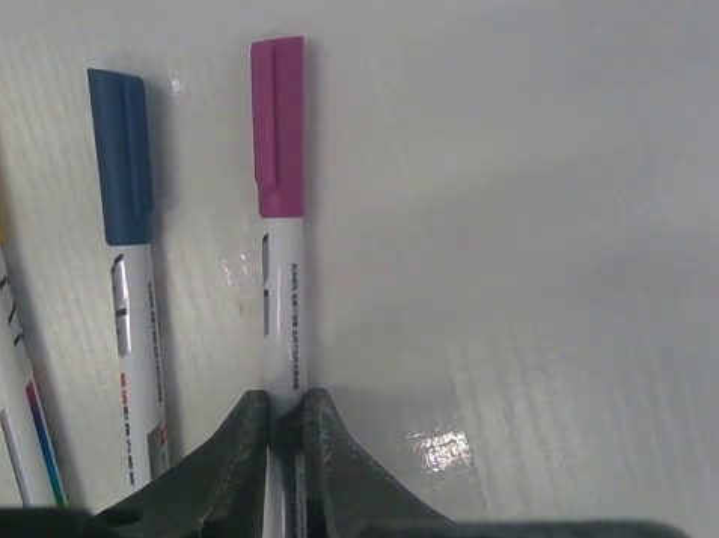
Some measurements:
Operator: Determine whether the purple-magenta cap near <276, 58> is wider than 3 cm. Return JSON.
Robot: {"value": false}
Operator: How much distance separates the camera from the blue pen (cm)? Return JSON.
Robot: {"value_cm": 13.3}
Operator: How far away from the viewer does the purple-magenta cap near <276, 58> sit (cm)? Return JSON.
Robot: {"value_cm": 12.9}
